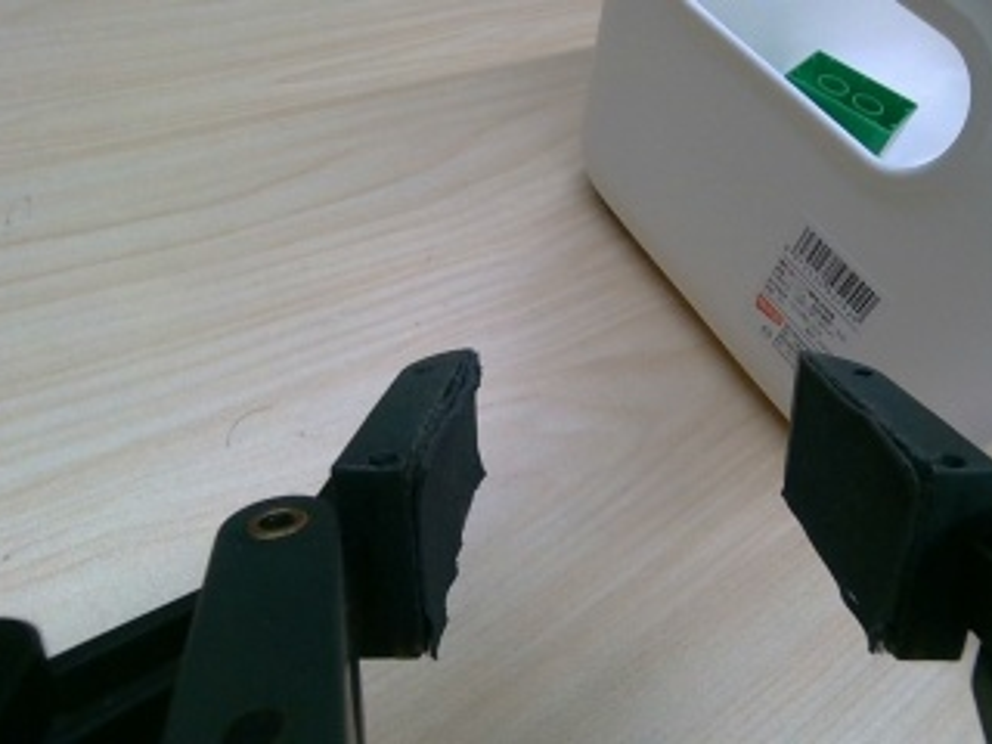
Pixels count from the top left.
Does the label fit in 4cm of space side to side?
1: No 2: Yes
Answer:
2
Guess how far the green brick at [869, 110] is from the lens.
1: 41.4cm 2: 17.0cm 3: 26.5cm 4: 10.9cm
Answer:
3
